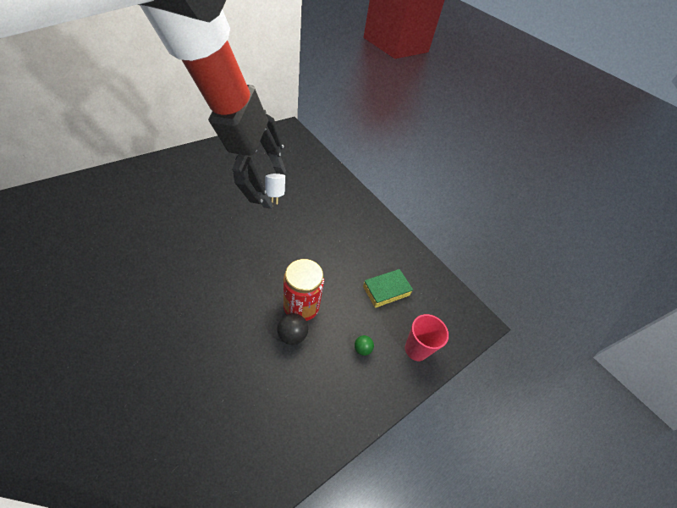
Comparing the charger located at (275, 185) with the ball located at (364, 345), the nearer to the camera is the charger.
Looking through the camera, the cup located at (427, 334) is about 30.6 inches away.
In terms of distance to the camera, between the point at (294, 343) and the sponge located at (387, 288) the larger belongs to the sponge located at (387, 288).
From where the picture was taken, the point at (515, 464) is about 49.0 inches away.
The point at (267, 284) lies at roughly 33.4 inches from the camera.
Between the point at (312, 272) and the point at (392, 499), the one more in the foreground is the point at (312, 272).
